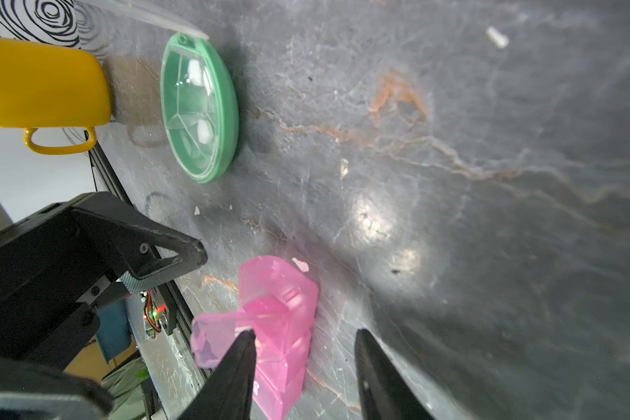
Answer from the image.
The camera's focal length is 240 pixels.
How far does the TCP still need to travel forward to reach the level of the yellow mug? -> 20.6 cm
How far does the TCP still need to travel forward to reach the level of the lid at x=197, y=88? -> 8.6 cm
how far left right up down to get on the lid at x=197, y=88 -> 6.2 cm to the left / 8.2 cm up
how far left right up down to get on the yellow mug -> 26.9 cm to the left / 8.0 cm up
